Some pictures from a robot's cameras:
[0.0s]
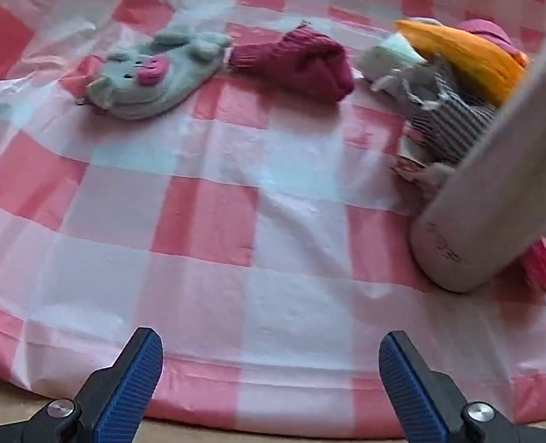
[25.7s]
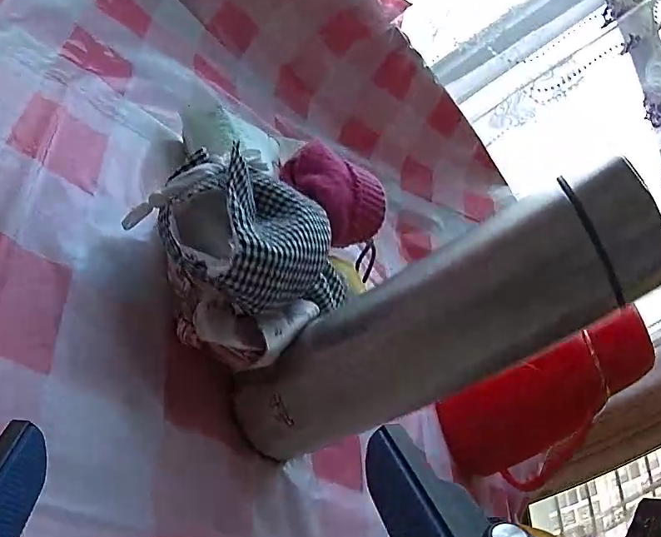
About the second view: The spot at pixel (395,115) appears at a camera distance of 0.674 m.
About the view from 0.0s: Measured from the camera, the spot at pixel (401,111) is 0.306 m away.
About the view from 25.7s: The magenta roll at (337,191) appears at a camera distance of 0.340 m.
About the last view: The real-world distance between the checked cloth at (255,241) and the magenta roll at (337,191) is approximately 0.141 m.
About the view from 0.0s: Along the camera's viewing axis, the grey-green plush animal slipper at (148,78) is 0.228 m out.
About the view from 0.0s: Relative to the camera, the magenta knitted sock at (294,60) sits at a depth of 0.264 m.
